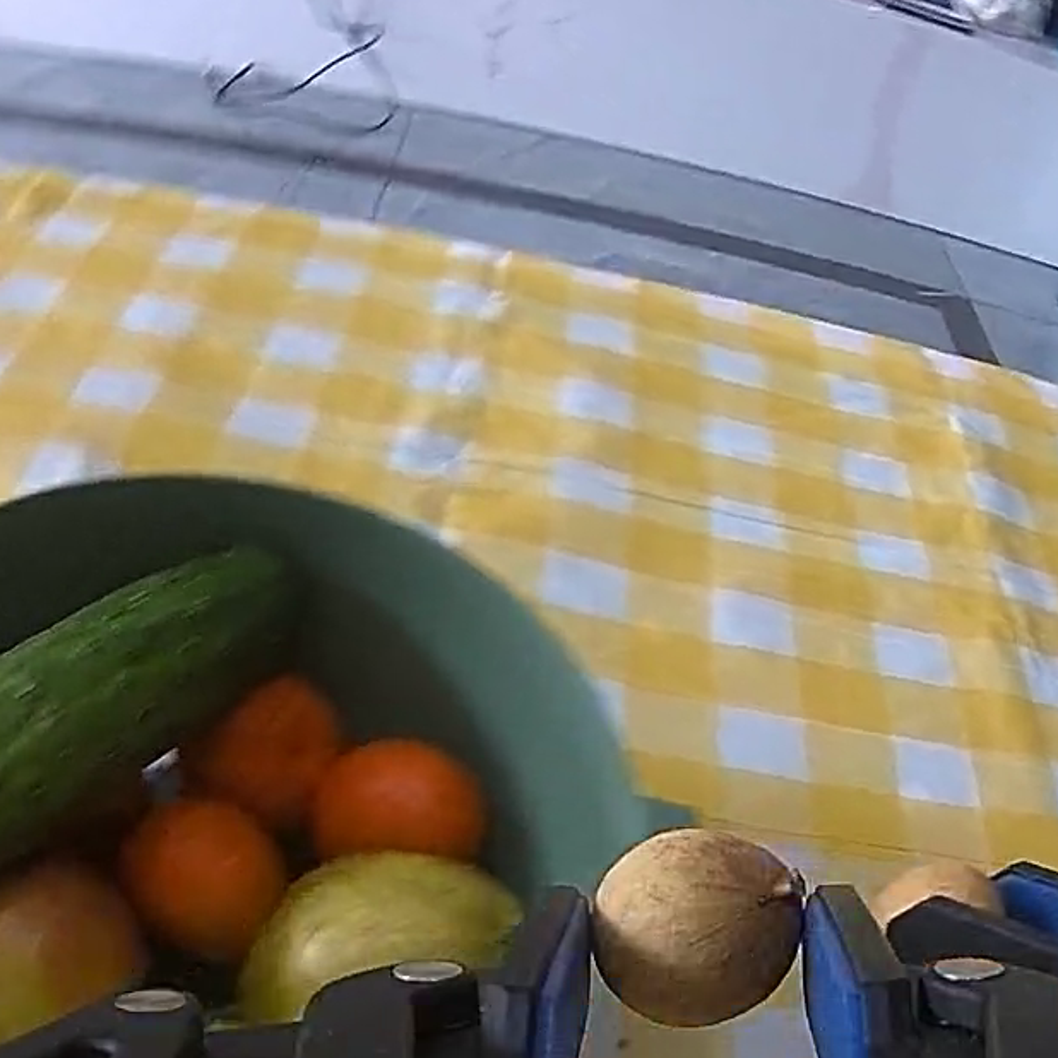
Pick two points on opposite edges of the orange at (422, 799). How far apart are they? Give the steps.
Actual size: about 4.3 cm
Opposite edges: (314, 797), (485, 801)
Size in pixels = sqrt((485 - 314)^2 + (801 - 797)^2) = 171 px
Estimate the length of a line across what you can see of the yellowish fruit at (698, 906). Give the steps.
Actual size: about 2.4 cm
Opposite edges: (698, 829), (698, 1026)
Size in pixels = 1026 - 829 = 197 px
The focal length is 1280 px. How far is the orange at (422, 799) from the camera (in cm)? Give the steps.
Distance from the camera = focal length * actual size / size in pixels = 1280 * 4.3 / 171 = 32.2 cm
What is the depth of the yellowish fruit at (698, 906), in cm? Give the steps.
Distance from the camera = focal length * actual size / size in pixels = 1280 * 2.4 / 197 = 15.6 cm
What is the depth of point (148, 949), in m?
0.272
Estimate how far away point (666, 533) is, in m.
0.486
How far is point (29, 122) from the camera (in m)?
1.361
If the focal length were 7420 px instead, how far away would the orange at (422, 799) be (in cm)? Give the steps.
Distance from the camera = focal length * actual size / size in pixels = 7420 * 4.3 / 171 = 186.6 cm
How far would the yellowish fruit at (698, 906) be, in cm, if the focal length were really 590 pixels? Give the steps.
Distance from the camera = focal length * actual size / size in pixels = 590 * 2.4 / 197 = 7.2 cm
